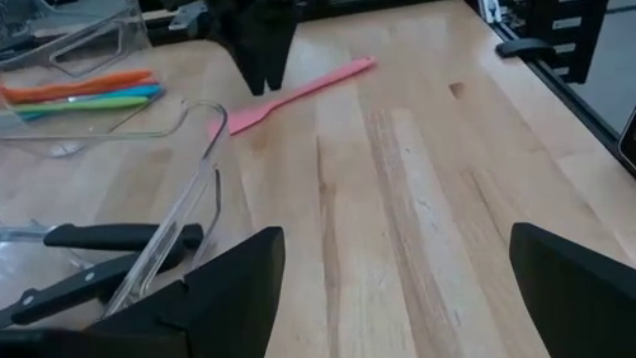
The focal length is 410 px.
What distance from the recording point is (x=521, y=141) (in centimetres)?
32.4

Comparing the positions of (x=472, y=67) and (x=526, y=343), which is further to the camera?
(x=472, y=67)

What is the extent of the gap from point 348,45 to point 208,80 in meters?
0.18

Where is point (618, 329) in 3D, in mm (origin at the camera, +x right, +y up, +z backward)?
(50, -25, -64)

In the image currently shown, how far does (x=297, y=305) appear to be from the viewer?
0.828 feet

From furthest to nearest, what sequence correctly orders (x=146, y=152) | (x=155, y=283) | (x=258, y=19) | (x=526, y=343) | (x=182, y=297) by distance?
1. (x=146, y=152)
2. (x=258, y=19)
3. (x=155, y=283)
4. (x=526, y=343)
5. (x=182, y=297)

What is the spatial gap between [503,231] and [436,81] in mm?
206

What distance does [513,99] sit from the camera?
1.209 feet

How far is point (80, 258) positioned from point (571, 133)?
38.7 centimetres

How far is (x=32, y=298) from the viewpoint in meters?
0.26

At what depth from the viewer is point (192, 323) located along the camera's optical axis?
0.06 metres

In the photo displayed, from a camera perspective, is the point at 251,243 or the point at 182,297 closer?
the point at 182,297

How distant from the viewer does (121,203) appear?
0.36 m

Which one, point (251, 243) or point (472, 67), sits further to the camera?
point (472, 67)

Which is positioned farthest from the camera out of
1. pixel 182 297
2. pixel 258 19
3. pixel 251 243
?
pixel 258 19

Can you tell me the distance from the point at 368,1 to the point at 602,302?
23.48 inches

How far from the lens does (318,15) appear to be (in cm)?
60.4

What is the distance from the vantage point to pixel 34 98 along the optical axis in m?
0.50

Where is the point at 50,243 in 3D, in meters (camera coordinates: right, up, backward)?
(-0.177, -0.042, -0.289)

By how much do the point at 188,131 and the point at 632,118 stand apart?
1.266 ft

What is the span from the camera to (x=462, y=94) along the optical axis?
391 mm

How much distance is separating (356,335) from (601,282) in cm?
17.9

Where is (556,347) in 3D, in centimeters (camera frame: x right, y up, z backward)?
(5.0, -3.6, -8.3)
